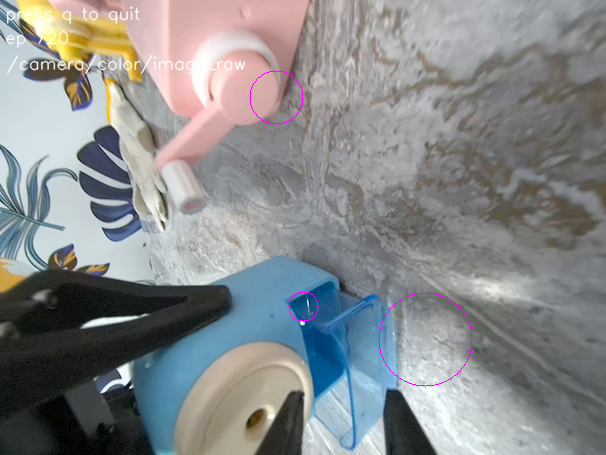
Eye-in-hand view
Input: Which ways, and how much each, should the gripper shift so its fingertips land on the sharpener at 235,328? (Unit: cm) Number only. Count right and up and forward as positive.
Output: [-4, 1, 2]
